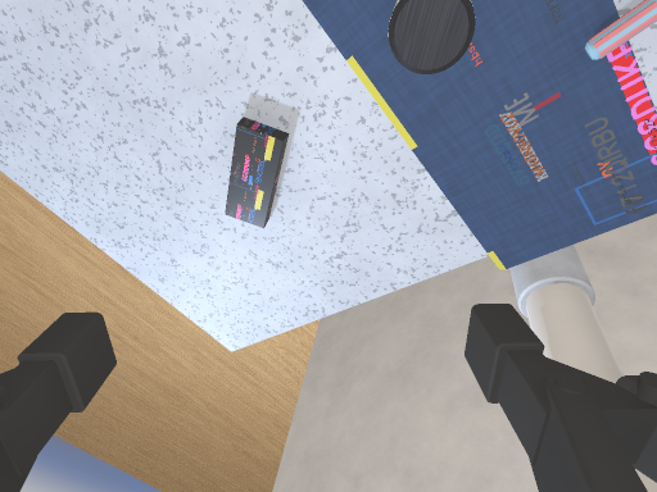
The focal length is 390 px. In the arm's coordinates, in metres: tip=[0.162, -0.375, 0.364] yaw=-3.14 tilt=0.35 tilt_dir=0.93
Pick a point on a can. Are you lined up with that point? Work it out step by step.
Can: at (430, 33)
Where the gripper would land: (393, 29)
Offset right in the image ~ 0.031 m
Offset up in the image ~ 0.025 m
Image right, in the arm's axes = (cos(yaw), sin(yaw)) = (cos(-3.14), sin(-3.14)) = (-1.000, -0.002)
Image up, in the arm's axes = (-sin(yaw), cos(yaw)) = (0.002, -1.000)
Move = offset right * image right + offset up * image up = 0.031 * (-1.000, -0.002) + 0.025 * (0.002, -1.000) = (-0.031, -0.025) m
New position = tip + move = (0.162, -0.375) + (-0.031, -0.025) = (0.131, -0.400) m
Distance to move = sqrt((-0.031)**2 + (-0.025)**2) = 0.040 m
Lined up (within 0.02 m)? 0.040 >= 0.02, so no
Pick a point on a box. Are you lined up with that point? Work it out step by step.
Box: at (254, 171)
Where the gripper would land: (393, 29)
Offset right in the image ~ -0.150 m
Offset up in the image ~ -0.152 m
Image right, in the arm's axes = (cos(yaw), sin(yaw)) = (cos(-3.14), sin(-3.14)) = (-1.000, -0.002)
Image up, in the arm's axes = (-sin(yaw), cos(yaw)) = (0.002, -1.000)
Move = offset right * image right + offset up * image up = -0.150 * (-1.000, -0.002) + (-0.152) * (0.002, -1.000) = (0.150, 0.152) m
New position = tip + move = (0.162, -0.375) + (0.150, 0.152) = (0.312, -0.223) m
Distance to move = sqrt(0.150**2 + 0.152**2) = 0.214 m
Lined up (within 0.02 m)? 0.214 >= 0.02, so no
